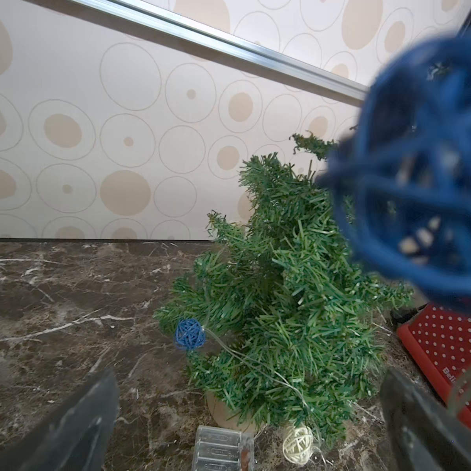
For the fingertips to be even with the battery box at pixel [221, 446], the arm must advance 0.129 meters.
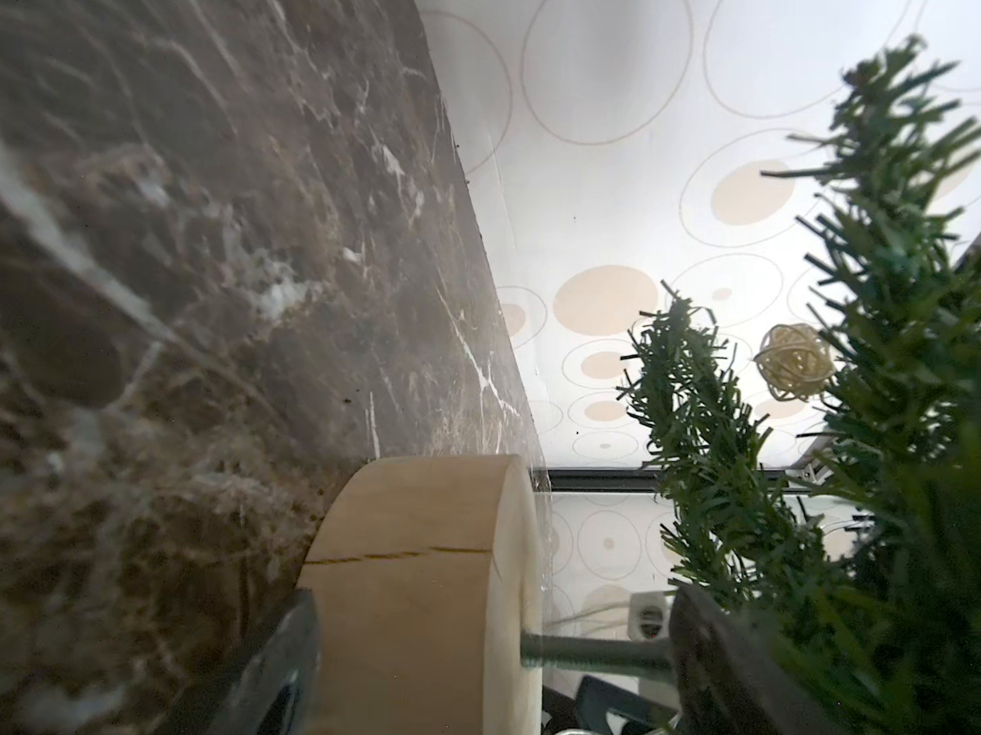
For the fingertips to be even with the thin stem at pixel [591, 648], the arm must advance 0.022 meters.
